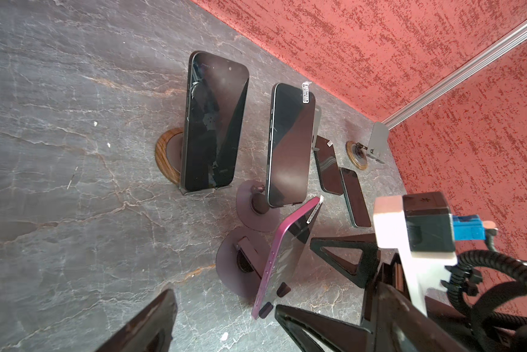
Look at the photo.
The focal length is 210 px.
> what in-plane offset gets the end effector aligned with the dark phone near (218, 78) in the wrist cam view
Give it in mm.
left: 62, up: 81
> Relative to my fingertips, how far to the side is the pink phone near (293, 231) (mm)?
right: 16
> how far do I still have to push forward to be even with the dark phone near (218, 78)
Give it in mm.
187
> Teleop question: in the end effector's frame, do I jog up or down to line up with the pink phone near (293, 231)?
down
